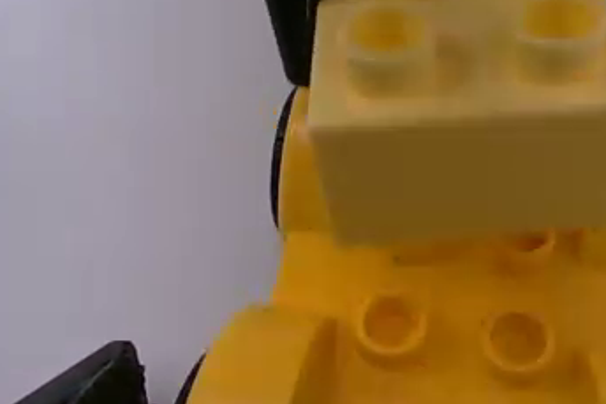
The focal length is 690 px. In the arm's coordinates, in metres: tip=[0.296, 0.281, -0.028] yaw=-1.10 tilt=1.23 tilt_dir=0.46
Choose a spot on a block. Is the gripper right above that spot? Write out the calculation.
Block: at (483, 104)
Spot straight below the gripper: (410, 376)
Offset right in the image ≈ 0.007 m
Offset up in the image ≈ 0.007 m
Image right, in the arm's axes = (cos(yaw), sin(yaw)) = (cos(-1.10), sin(-1.10)) = (0.454, -0.891)
Image up, in the arm's axes = (-sin(yaw), cos(yaw)) = (0.891, 0.454)
Move = offset right × image right + offset up × image up = 0.007 × (0.454, -0.891) + 0.007 × (0.891, 0.454) = (0.009, -0.003) m
New position = tip + move = (0.296, 0.281) + (0.009, -0.003) = (0.305, 0.278) m
Length of the move = √(0.009² + (-0.003)²) = 0.009 m
Lined up (within 0.02 m)? 0.009 < 0.02, so yes
